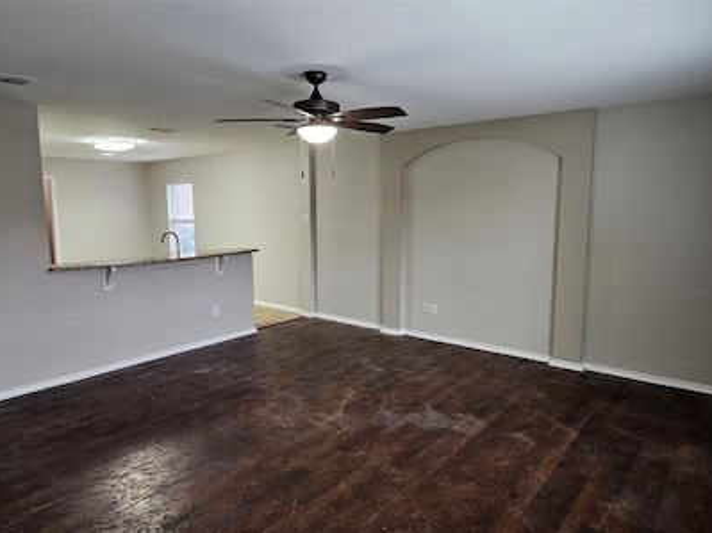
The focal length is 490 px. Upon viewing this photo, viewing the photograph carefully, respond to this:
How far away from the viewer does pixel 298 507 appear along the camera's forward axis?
2.46m

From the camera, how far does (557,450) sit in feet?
9.74

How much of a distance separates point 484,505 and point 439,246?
3.19m

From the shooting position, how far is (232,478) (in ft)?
8.90

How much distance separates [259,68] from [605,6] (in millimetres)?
1856

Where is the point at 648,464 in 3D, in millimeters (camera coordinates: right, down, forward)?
(1692, 1144, 2794)

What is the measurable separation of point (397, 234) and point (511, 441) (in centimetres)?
292

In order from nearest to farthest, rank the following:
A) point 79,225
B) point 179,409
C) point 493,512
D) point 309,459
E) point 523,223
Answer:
point 493,512, point 309,459, point 179,409, point 523,223, point 79,225

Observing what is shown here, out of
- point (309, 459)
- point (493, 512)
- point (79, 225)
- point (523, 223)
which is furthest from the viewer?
point (79, 225)

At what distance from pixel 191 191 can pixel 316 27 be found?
631cm

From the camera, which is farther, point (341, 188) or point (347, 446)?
point (341, 188)

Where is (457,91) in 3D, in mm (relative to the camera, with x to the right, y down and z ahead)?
(741, -1271, 3540)

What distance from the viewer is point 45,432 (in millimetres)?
3307

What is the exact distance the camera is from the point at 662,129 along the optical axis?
380cm

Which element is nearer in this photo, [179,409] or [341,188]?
[179,409]

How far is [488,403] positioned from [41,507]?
285 cm

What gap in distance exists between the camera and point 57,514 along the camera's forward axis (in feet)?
7.97

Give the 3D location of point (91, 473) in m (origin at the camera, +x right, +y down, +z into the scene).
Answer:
(-1.48, 1.16, 2.79)

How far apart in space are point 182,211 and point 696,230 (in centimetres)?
733

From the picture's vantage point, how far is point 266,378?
4271mm

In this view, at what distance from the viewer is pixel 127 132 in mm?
5309

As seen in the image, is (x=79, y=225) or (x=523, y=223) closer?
(x=523, y=223)

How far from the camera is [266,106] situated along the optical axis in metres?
4.01
